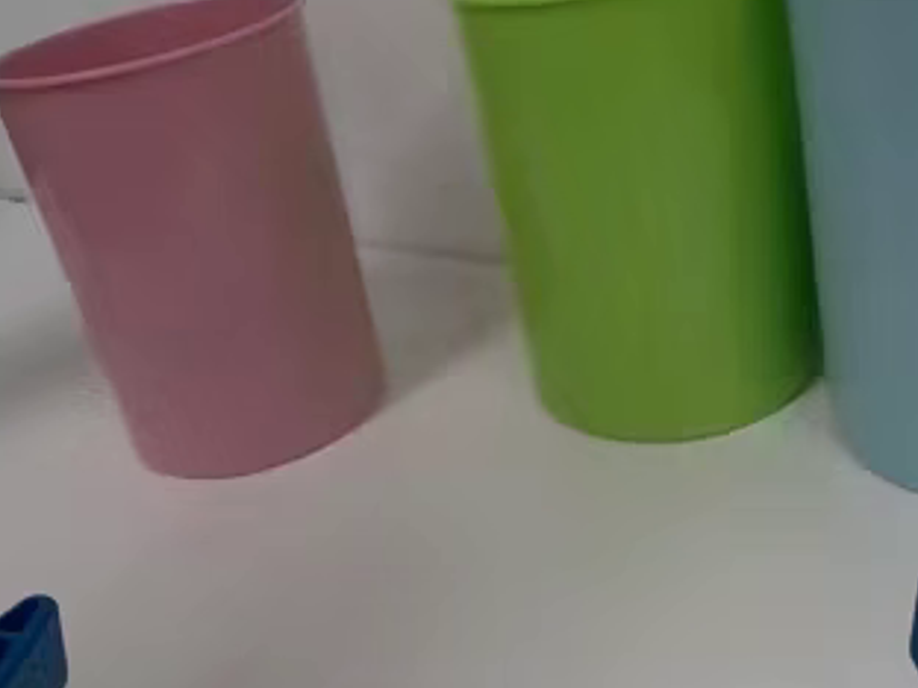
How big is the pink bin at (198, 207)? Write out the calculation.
Real size ~ 26.1 cm
Opposite edges: (134, 12), (249, 472)
Size in the image = sqrt((249 - 134)**2 + (472 - 12)**2) = 474 px
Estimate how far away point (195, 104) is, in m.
0.509
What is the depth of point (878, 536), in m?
0.447
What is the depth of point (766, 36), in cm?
45.7
